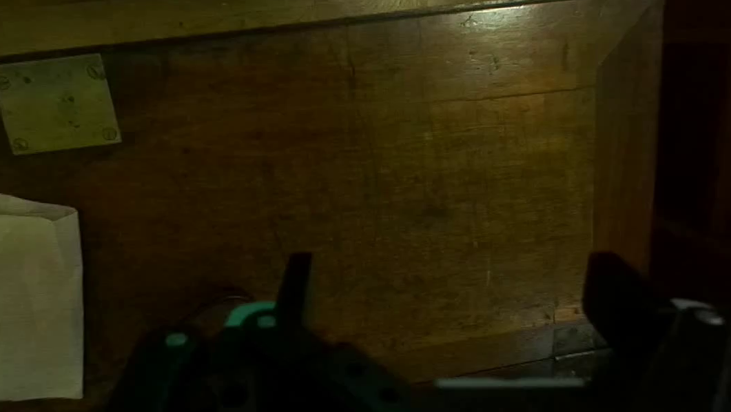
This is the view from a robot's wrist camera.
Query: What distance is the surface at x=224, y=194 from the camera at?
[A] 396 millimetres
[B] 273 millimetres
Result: A
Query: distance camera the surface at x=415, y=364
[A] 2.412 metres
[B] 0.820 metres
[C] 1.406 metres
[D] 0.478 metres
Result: D
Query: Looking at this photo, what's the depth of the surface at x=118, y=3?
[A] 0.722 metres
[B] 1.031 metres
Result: A
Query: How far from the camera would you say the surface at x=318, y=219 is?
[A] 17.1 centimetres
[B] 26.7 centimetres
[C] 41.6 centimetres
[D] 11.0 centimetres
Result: C
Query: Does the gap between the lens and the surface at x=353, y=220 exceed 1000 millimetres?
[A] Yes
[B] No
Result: B
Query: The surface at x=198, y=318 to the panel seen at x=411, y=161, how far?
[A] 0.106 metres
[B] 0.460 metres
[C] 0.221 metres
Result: C
